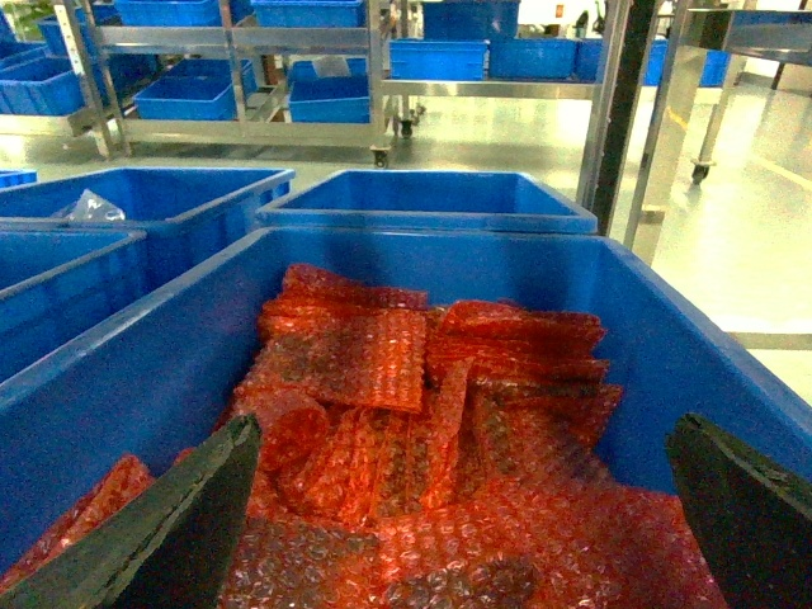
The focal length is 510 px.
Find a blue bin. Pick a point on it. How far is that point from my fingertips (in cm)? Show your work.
Where the fingertips would meet: pixel (460, 431), depth ≈ 10.1 cm
Blue bin: pixel (357, 199), depth ≈ 92.0 cm
Ahead = object depth − fingertip depth = 92.0 − 10.1 = 81.9 cm
Right of the fingertips ≈ -11.3 cm
Down from the fingertips ≈ -23.4 cm
Straight-line distance = √(ahead² + right² + down²) = √(81.9² + (-11.3)² + (-23.4)²) = 85.9 cm
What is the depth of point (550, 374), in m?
0.405
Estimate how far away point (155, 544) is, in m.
0.066
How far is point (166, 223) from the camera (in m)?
0.523
